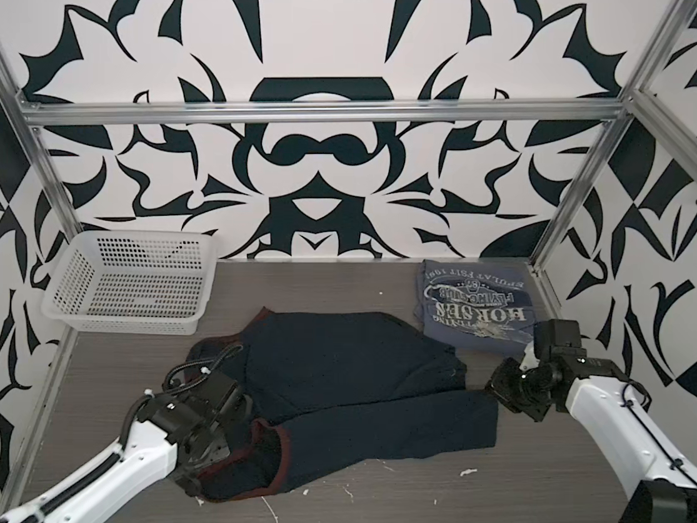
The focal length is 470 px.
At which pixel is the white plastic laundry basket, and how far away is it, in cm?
(117, 280), 118.8 cm
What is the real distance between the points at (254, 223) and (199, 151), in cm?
22.4
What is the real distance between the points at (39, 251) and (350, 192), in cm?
72.4
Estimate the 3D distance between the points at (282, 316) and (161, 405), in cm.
50.6
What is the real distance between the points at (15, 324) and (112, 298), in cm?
23.3
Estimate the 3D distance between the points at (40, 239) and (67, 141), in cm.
22.6
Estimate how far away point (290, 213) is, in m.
1.166
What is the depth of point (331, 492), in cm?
86.5
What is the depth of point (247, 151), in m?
1.039
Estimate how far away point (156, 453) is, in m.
0.532
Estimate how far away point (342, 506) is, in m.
0.861
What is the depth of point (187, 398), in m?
0.656
